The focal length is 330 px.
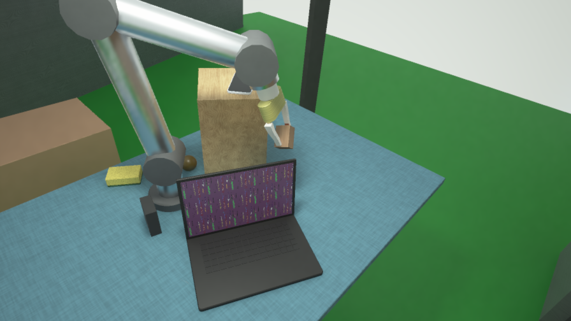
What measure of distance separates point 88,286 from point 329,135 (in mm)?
1021

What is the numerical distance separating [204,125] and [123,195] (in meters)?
0.354

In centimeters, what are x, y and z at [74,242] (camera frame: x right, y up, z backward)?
(-58.6, -22.8, -91.9)

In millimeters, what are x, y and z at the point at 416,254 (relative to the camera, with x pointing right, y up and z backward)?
(851, -611, -2145)

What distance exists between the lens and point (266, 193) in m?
0.960

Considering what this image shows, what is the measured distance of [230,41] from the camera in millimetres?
776

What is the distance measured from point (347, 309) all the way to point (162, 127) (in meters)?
1.458

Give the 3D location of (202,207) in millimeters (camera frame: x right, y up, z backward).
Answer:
(-226, -130, -905)

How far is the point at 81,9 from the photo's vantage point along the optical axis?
66.9 centimetres

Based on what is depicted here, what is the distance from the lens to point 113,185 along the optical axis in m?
1.097

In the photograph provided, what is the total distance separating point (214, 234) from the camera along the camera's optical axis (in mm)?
960

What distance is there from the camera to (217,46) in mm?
769

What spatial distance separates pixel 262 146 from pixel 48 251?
67.7 cm

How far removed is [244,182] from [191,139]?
0.534m

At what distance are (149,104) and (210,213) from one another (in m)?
0.334

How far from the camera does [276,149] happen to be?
1338 mm

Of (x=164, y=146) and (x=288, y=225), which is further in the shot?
(x=288, y=225)

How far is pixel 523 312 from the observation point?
1.872 meters

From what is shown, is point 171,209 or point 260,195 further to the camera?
point 171,209

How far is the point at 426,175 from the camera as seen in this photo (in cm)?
126.9
